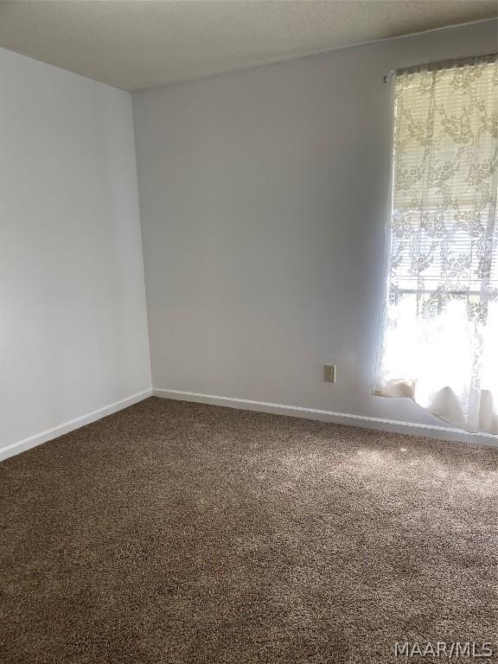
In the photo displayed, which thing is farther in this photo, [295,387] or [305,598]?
[295,387]

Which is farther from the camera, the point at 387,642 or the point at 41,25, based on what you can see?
the point at 41,25

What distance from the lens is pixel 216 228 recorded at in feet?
10.9

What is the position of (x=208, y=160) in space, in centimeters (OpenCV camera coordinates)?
(-28, -120, 328)

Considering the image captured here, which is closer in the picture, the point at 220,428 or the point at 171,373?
the point at 220,428

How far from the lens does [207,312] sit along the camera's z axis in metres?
3.50

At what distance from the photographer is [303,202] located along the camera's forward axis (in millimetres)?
3014

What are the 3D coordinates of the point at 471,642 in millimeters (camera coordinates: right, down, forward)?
(686, 958, 1449)

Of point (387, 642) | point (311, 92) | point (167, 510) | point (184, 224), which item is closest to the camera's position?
point (387, 642)

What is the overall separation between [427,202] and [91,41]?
6.57 feet

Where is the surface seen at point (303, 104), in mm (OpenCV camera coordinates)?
(336, -1416, 2922)

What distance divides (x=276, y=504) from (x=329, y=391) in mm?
1120

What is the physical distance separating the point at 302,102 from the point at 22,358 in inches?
91.0

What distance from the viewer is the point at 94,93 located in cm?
316

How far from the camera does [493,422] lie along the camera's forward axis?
8.71ft

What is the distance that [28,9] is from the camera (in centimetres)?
214

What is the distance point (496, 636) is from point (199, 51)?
3.03 metres

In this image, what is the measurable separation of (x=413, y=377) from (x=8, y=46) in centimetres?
292

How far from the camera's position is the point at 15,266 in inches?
107

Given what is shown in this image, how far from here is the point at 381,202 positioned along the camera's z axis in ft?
9.16

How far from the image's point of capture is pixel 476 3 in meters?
2.21

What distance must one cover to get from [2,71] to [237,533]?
270cm

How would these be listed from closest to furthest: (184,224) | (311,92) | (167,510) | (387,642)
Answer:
(387,642) → (167,510) → (311,92) → (184,224)
